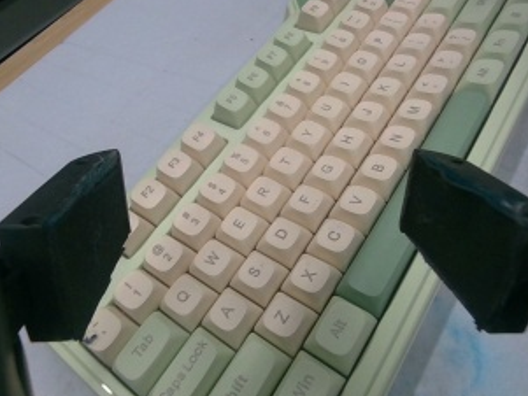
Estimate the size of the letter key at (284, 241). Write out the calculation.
Actual size ≈ 1.7 cm
Edges: (275, 258), (295, 222)
Size in the image = sqrt((295 - 275)^2 + (258 - 222)^2) = 41 px
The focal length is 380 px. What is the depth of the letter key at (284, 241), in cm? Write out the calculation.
Depth = focal length * actual size / size in the image = 380 * 1.7 / 41 = 15.8 cm
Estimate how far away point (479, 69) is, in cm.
18.2
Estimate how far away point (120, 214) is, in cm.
10.2
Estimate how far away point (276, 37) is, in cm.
22.1
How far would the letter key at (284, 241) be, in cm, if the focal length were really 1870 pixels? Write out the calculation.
Depth = focal length * actual size / size in the image = 1870 * 1.7 / 41 = 77.5 cm
